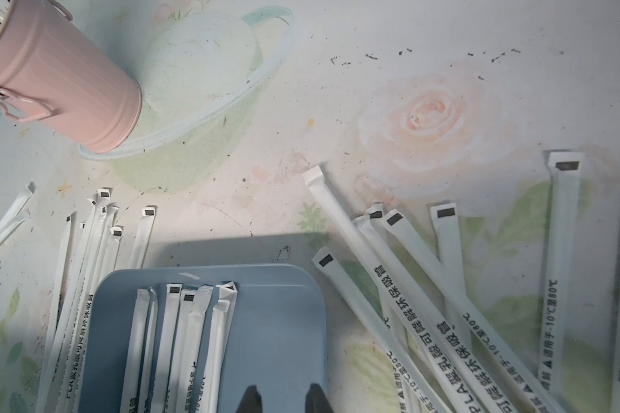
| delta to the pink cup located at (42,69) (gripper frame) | left by 195 mm, up by 108 mm and forward by 194 mm |
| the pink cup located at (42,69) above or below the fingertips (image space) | above |
